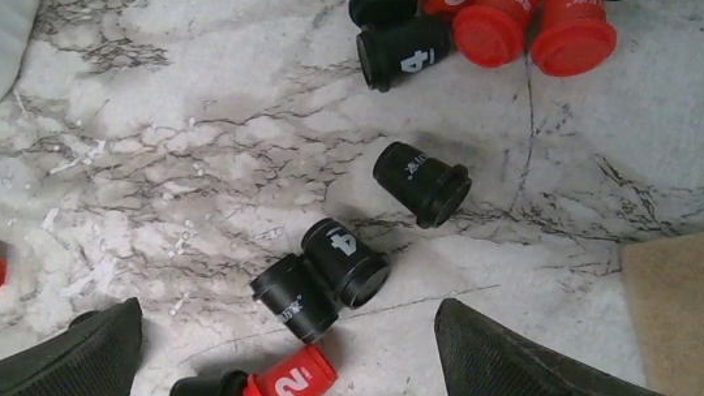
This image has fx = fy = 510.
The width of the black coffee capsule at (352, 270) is 2.7 cm.
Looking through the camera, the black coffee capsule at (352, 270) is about 24.8 cm away.
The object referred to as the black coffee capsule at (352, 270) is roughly 4.8 cm long.
